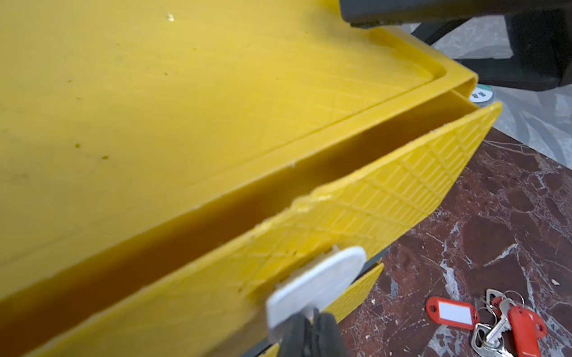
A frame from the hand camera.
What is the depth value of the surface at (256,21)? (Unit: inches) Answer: It's about 5.5in away.
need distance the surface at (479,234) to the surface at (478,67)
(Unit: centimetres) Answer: Roughly 25.5cm.
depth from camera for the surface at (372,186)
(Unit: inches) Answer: Looks like 3.4in.
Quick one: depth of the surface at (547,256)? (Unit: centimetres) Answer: 32.0cm from the camera.
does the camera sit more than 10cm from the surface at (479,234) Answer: yes
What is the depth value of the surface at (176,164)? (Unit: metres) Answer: I'd estimate 0.086m.
